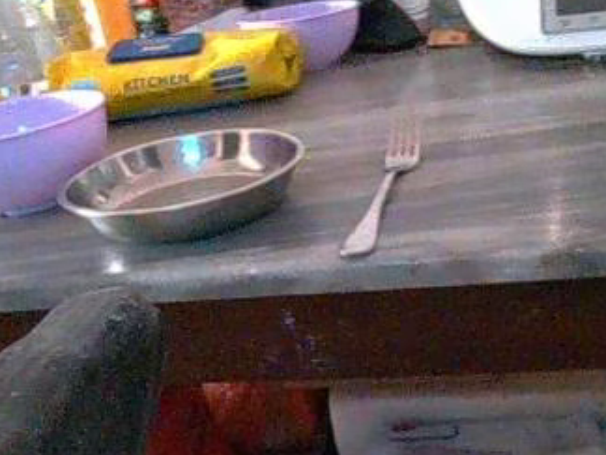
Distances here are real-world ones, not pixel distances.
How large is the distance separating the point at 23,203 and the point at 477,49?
522mm

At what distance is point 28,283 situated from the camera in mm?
437

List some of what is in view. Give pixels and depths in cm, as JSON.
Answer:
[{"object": "fork", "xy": [382, 186], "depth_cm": 47.2}]

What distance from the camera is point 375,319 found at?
0.41 metres

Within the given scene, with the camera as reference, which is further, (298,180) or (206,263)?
(298,180)

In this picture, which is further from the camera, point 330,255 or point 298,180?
point 298,180

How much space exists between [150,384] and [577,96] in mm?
581

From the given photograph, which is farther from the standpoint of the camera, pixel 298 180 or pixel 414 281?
pixel 298 180

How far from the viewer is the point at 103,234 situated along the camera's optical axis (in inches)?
19.00

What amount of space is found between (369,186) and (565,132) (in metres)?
0.15

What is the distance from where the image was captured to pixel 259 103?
751 millimetres

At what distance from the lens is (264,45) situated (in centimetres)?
71.8

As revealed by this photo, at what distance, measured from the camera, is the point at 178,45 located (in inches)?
29.91

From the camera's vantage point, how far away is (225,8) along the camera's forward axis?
36.19 inches

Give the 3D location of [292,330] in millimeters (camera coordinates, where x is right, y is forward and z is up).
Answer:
(-6, 424, -58)

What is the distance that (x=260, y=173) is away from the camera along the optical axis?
513 millimetres

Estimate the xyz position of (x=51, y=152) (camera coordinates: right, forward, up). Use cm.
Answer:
(-16.7, 51.7, 4.9)

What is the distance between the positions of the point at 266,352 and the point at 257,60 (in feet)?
1.18
